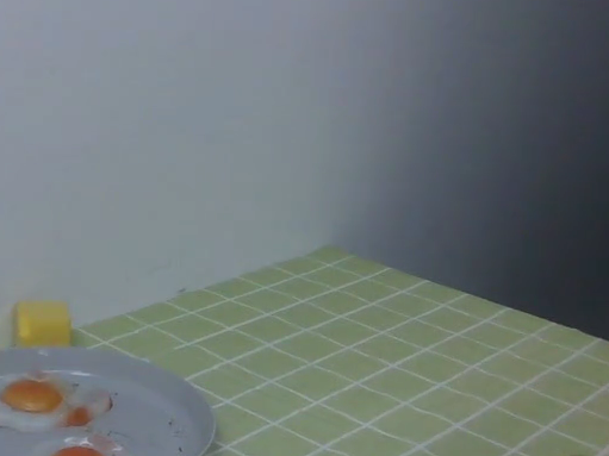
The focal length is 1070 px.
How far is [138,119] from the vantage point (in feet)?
2.606

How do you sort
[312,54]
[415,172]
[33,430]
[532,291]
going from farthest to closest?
[532,291], [415,172], [312,54], [33,430]

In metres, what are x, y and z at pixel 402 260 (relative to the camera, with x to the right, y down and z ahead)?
(0.103, 0.035, 1.182)

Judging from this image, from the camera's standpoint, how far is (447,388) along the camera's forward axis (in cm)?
77.9

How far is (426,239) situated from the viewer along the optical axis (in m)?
1.208

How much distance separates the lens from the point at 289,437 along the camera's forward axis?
0.676 meters

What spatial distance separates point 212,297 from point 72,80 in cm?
24.2

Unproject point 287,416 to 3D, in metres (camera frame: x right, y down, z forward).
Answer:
(-0.011, 0.123, 0.704)

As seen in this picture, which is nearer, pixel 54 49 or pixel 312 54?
pixel 54 49

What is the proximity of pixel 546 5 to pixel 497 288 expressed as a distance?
34.5cm

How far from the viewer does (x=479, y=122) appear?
1.234 metres

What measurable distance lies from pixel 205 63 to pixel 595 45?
2.377ft

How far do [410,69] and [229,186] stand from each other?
27.3cm

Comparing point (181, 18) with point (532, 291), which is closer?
point (181, 18)

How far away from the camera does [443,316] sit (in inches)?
36.21

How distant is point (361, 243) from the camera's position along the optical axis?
1.105 metres

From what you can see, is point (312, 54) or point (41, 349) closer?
point (41, 349)

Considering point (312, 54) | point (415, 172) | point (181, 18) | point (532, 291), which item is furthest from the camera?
point (532, 291)

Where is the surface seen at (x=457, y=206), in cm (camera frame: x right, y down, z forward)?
(16.8, -2.3, 124.9)

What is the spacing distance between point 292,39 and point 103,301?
10.94 inches

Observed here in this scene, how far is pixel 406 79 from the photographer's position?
42.66 inches

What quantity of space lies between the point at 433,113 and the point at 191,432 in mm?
587

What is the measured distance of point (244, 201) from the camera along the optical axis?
36.51 inches
